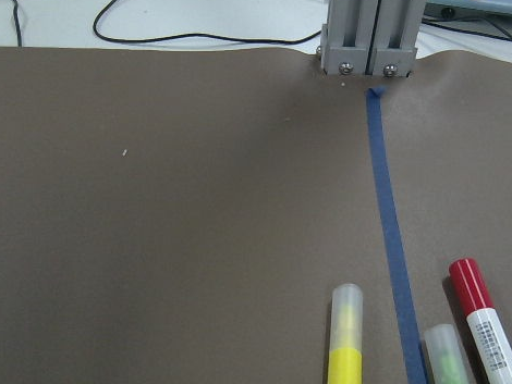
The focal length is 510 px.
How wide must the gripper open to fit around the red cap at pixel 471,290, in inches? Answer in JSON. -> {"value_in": 0.6}
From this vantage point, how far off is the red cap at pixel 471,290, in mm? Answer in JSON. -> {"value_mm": 263}
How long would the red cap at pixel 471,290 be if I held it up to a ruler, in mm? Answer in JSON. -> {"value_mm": 29}
